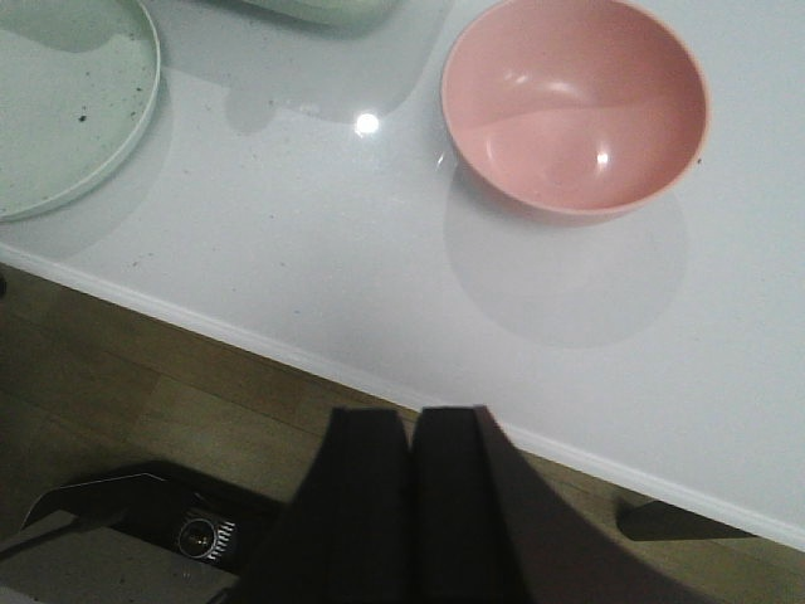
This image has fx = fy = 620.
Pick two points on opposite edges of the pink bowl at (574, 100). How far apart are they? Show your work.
Physical size ≈ 13.4 cm
Edges: (443, 109), (706, 109)
Size in pixels = 706 - 443 = 263 px
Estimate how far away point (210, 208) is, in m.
0.357
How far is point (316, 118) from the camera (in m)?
0.377
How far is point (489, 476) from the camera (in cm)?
8.7
